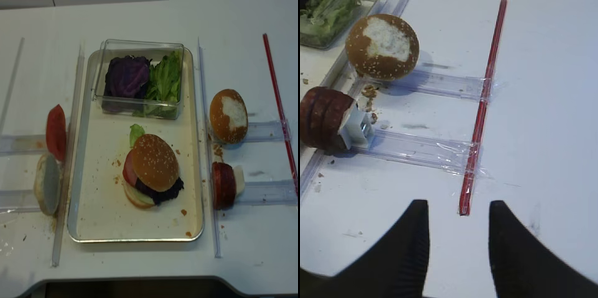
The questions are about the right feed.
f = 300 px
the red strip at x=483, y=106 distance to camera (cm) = 38.0
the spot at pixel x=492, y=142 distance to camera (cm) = 35.0
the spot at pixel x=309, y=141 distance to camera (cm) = 30.8
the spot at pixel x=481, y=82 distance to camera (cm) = 40.4
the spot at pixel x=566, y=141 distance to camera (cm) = 34.9
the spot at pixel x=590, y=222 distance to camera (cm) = 29.5
